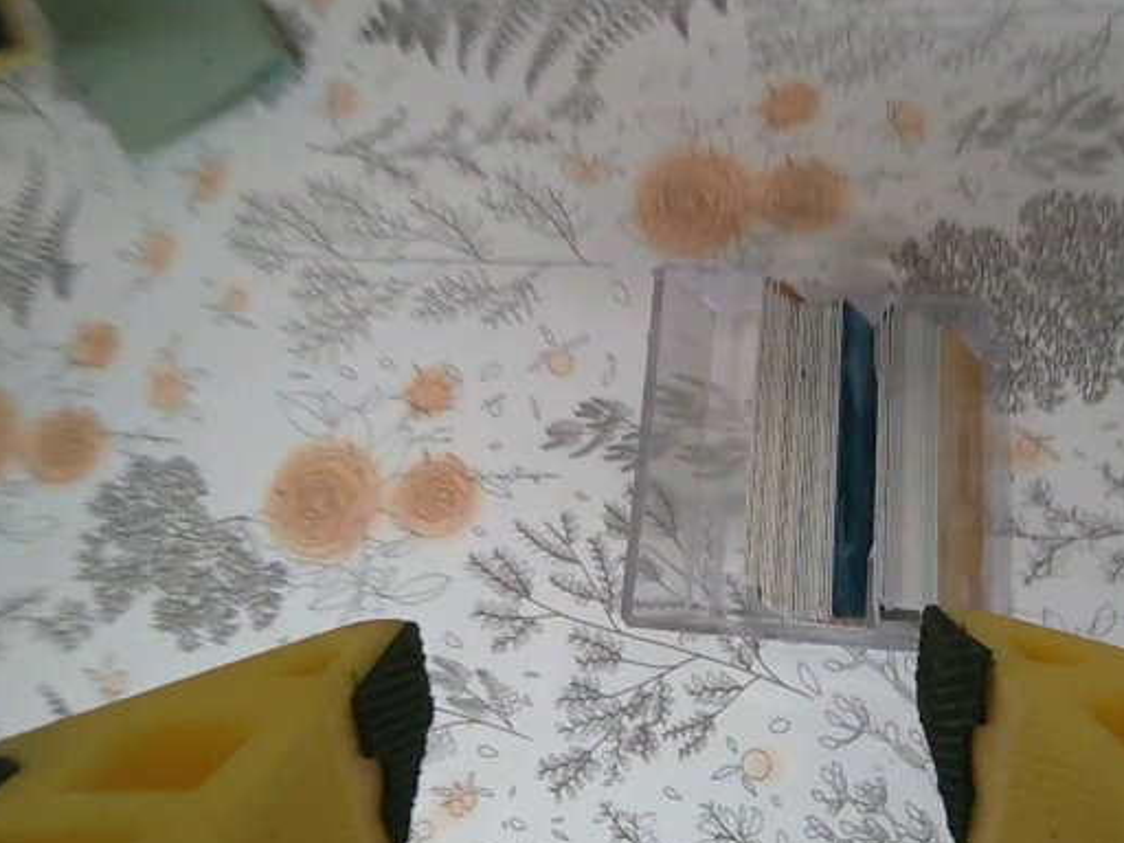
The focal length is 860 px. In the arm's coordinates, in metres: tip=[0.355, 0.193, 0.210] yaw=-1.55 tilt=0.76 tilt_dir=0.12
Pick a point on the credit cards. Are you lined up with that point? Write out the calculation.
Credit cards: at (800, 451)
Going straight down, the gripper lands at: (725, 623)
Gap right in the image ≈ 0.023 m
Gap up in the image ≈ 0.045 m
Image right, in the arm's axes = (cos(yaw), sin(yaw)) = (cos(-1.55), sin(-1.55)) = (0.021, -1.000)
Image up, in the arm's axes = (-sin(yaw), cos(yaw)) = (1.000, 0.021)
Move = gap right · image right + gap up · image up = 0.023 · (0.021, -1.000) + 0.045 · (1.000, 0.021) = (0.045, -0.022) m
Goal = tip + move = (0.355, 0.193) + (0.045, -0.022) = (0.400, 0.171) m
Distance to move = √(0.045² + (-0.022)²) = 0.050 m
Lined up (within 0.02 m)? 0.050 ≥ 0.02, so no
